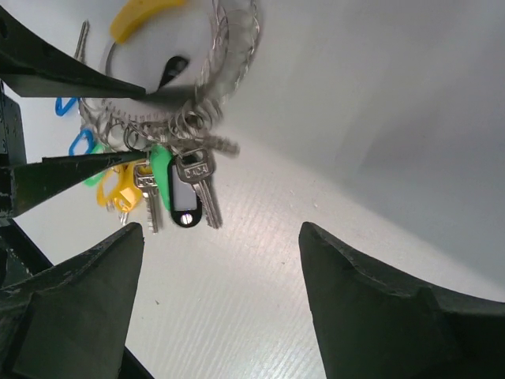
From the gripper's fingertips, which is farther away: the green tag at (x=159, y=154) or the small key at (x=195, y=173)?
The green tag
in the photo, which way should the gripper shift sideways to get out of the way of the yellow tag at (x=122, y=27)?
Right
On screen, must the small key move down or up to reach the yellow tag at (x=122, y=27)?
Up
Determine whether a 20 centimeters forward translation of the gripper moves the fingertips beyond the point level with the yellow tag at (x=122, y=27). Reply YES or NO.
YES
